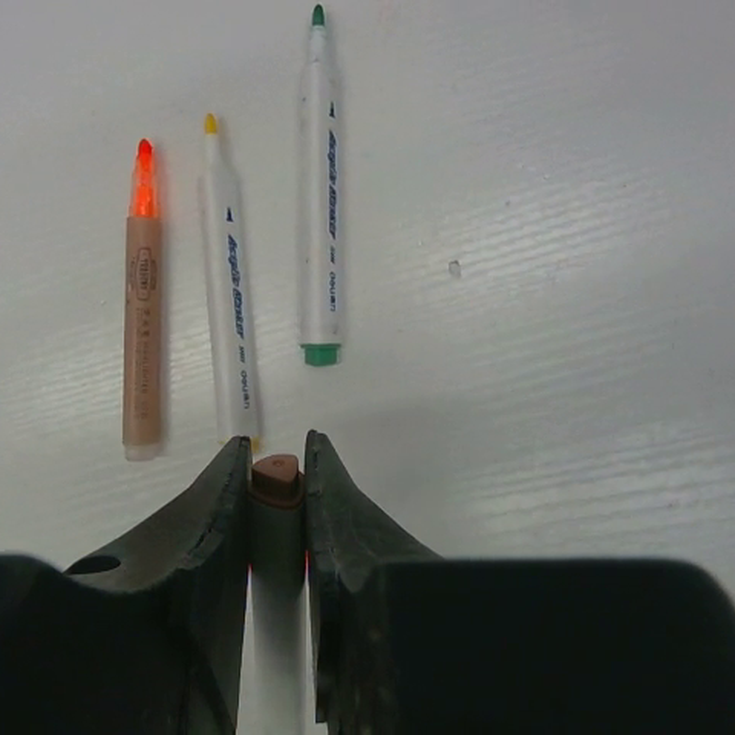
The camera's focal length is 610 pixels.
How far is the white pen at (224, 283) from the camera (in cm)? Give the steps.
Actual span: about 1.3 cm
Endpoints: (207, 285), (247, 282)
Span in the image = sqrt((247 - 207)^2 + (285 - 282)^2) = 40 px
Depth = focal length * actual span / span in the image = 610 * 1.3 / 40 = 19.8 cm
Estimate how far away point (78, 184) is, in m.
0.21
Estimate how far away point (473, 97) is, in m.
0.19
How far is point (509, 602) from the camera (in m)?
0.03
